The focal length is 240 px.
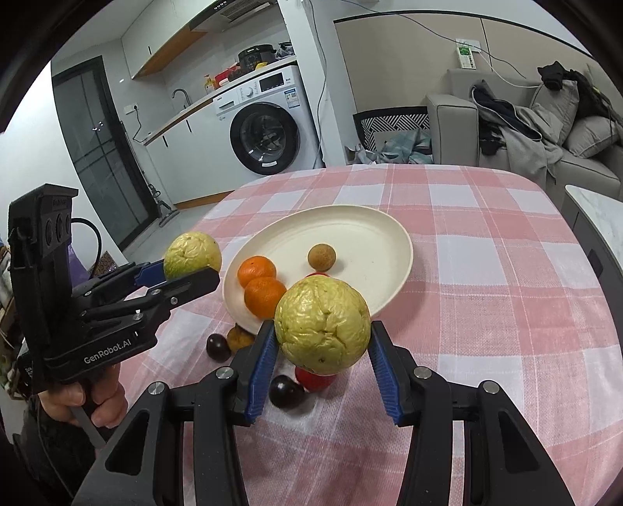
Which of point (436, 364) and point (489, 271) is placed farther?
point (489, 271)

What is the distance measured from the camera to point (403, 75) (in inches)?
51.28

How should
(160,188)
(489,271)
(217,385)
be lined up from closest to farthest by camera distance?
(217,385) < (489,271) < (160,188)

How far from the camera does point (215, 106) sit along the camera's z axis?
130.2 cm

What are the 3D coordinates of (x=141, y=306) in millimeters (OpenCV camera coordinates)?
(-106, 22, 111)

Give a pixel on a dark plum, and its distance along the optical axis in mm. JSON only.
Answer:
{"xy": [286, 391], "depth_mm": 150}

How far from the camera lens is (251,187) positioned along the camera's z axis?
0.551 metres

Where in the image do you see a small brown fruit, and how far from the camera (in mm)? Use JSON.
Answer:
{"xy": [322, 256], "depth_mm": 246}

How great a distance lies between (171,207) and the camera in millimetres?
2226

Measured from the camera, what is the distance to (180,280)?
0.468ft

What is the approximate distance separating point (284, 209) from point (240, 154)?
1.357m

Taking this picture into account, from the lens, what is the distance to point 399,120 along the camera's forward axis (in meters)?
1.406

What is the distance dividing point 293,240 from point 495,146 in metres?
1.021

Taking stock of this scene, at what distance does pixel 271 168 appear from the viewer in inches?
58.90

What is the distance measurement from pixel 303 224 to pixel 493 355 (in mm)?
274

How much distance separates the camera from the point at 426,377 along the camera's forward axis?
0.073 metres

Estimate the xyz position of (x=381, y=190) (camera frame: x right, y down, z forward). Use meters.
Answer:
(0.101, -0.132, 0.380)

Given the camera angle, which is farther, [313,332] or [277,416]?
[277,416]

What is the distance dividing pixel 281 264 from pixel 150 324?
183 mm

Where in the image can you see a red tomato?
[313, 380]
